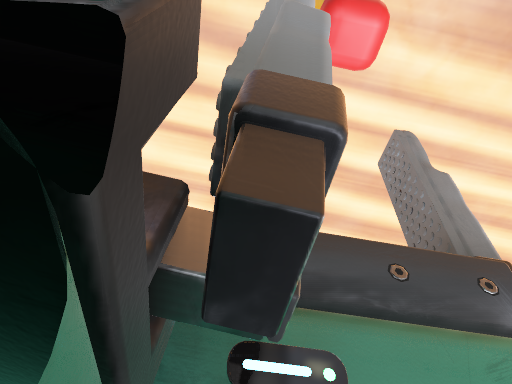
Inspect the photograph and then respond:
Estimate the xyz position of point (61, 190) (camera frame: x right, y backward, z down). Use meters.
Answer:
(-0.010, -0.018, 0.000)

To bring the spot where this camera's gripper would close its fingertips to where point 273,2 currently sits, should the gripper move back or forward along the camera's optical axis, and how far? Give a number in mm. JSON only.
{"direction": "back", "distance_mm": 83}

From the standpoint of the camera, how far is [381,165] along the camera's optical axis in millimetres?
166

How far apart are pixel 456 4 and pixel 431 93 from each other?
0.213 ft

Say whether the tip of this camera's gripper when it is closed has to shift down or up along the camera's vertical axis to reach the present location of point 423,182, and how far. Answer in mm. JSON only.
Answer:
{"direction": "down", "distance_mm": 27}

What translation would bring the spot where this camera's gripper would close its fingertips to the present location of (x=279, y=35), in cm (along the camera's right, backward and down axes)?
(-0.1, 10.4, 0.5)

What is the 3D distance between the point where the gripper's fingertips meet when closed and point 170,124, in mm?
185

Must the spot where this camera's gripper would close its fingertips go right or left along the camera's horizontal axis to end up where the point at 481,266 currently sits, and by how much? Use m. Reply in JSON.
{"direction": "right", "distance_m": 0.047}

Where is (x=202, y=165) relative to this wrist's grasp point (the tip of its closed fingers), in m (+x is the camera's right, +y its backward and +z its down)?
(-0.057, -0.189, 0.004)

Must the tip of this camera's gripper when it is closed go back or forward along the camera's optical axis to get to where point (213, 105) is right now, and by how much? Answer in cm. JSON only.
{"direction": "forward", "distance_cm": 14.8}

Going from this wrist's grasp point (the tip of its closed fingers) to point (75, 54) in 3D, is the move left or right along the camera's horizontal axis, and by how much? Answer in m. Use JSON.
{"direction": "left", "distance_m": 0.022}

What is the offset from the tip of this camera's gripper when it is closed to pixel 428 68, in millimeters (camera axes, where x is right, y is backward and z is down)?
(128, -116, -65)

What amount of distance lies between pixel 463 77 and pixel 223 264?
312 millimetres

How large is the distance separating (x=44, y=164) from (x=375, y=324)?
0.198ft

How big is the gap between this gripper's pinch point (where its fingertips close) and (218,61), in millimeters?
148

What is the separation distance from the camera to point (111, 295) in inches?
0.96

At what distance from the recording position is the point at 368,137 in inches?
12.57

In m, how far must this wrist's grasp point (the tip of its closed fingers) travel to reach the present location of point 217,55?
0.15

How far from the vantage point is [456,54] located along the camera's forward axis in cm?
27.0

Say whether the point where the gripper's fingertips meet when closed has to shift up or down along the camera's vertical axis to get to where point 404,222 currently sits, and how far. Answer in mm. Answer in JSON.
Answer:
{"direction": "down", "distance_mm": 42}
